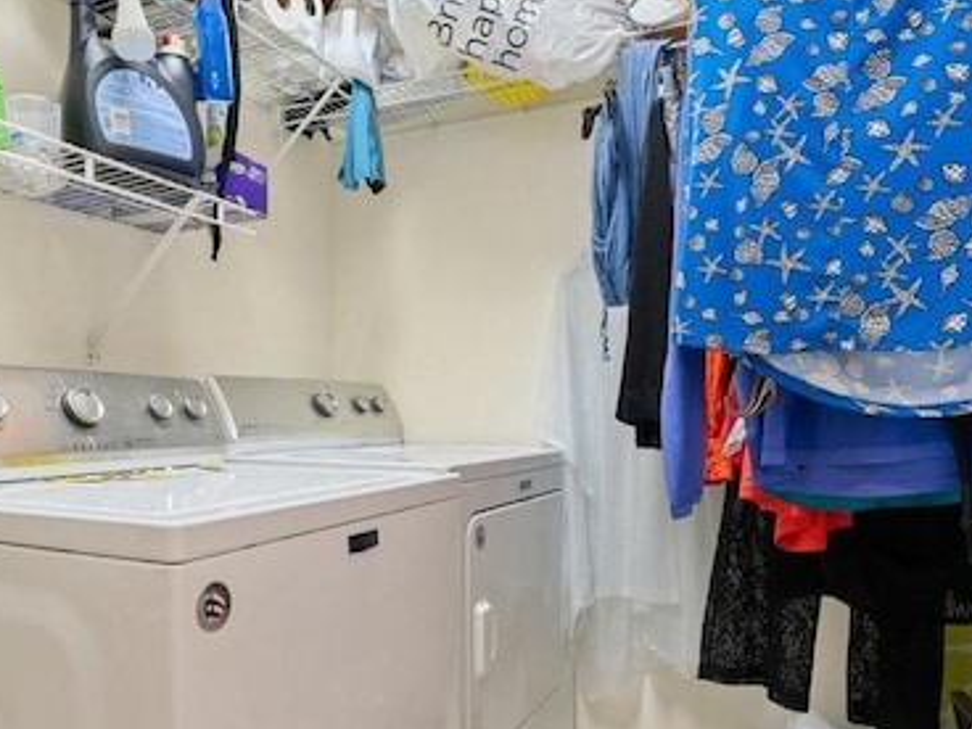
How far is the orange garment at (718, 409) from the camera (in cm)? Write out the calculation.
Edge pixels: (720, 351), (720, 484)
Actual size ≈ 26.1 cm
Size in the image = 484 - 351 = 133 px
Focal length ≈ 740 px
Distance from the camera = focal length × actual size / size in the image = 740 × 26.1 / 133 = 145.2 cm
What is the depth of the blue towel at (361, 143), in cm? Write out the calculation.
Edge pixels: (367, 84), (354, 191)
Actual size ≈ 29.0 cm
Size in the image = √((367 - 354)² + (191 - 84)²) = 108 px
Distance from the camera = focal length × actual size / size in the image = 740 × 29.0 / 108 = 198.7 cm
